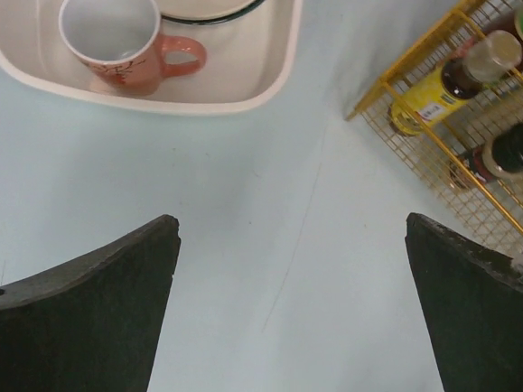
I need to move sideways to line up with the mug, and the move is 18.0 cm to the left.
